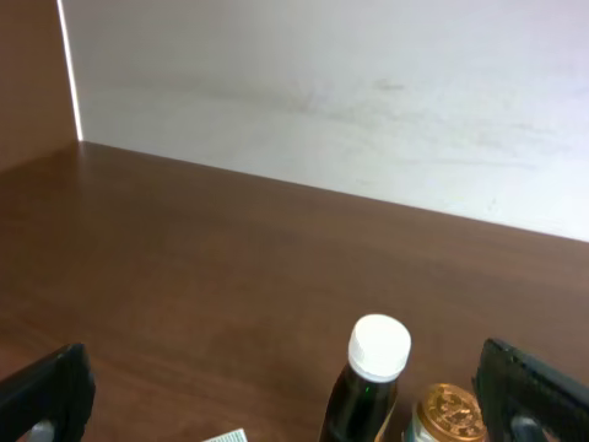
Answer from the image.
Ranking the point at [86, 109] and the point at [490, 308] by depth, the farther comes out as the point at [86, 109].
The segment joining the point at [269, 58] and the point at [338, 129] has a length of 14.3cm.
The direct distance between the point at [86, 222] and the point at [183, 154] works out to 24.2cm.
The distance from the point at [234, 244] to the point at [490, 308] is 28.7cm.
